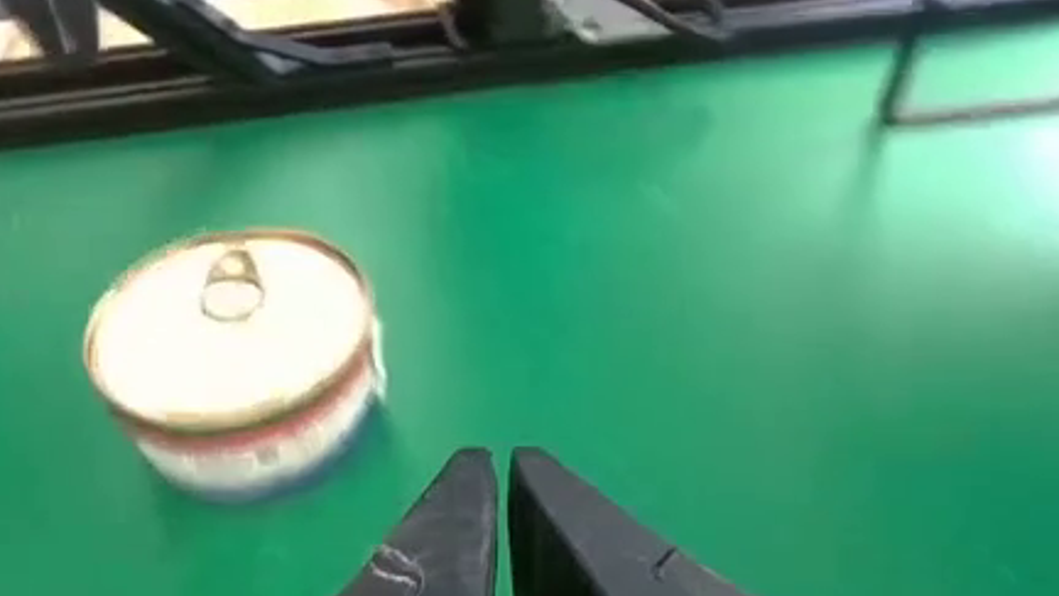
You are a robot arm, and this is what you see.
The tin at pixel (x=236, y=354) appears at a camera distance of 22.4 cm.
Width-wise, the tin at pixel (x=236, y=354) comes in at 8.0 cm.
